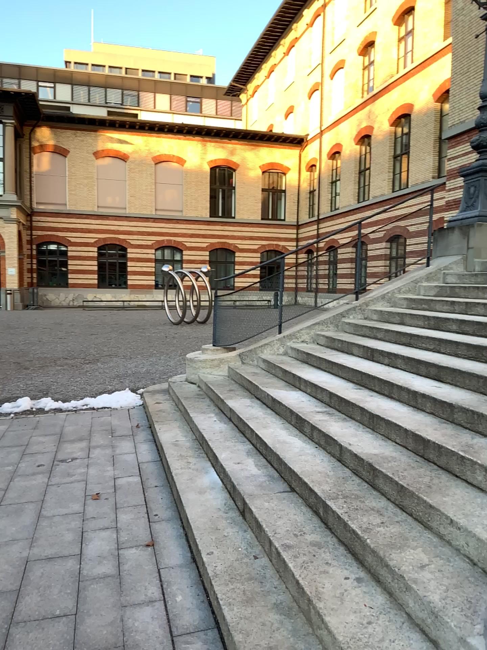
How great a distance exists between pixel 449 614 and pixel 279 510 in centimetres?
128

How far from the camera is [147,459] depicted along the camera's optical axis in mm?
4711

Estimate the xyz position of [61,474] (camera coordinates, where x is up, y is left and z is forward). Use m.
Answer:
(-1.29, 1.50, 4.44)

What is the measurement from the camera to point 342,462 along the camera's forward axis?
3.47 meters

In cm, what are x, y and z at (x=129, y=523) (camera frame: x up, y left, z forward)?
(-136, 75, 357)

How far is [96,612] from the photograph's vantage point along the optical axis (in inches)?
104

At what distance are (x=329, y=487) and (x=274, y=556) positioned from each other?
0.51 metres

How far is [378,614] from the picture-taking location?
2.13 metres

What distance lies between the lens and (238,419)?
4918 millimetres

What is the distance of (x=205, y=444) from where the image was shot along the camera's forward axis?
4617 millimetres

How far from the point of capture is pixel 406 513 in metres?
2.70

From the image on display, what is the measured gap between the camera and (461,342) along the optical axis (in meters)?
4.38

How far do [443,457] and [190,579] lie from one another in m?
1.53

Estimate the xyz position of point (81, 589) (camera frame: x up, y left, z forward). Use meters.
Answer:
(-1.42, 0.85, 2.83)

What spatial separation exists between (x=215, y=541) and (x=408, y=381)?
1873 millimetres

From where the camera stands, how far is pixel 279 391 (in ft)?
16.3

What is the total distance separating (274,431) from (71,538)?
161 cm
